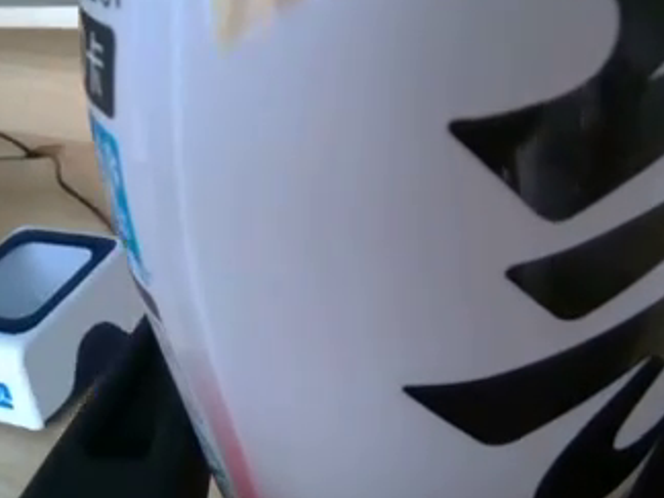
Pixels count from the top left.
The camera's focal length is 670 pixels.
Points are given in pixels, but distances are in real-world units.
Point column 9, row 154 and point column 218, row 339: distance? Tell me briefly.
=> I'd say 32.2 in.
From the camera's point of view, is point column 9, row 154 or point column 249, row 335 farther away? Tell me briefly.
=> My answer is point column 9, row 154.
Depth check: is point column 546, row 423 in front of point column 29, row 314 from the camera's point of view?
=> yes
